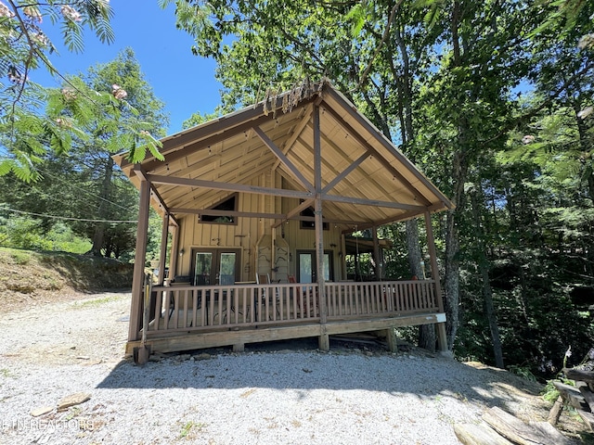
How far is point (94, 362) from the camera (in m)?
4.598
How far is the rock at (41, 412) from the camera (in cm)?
301.0
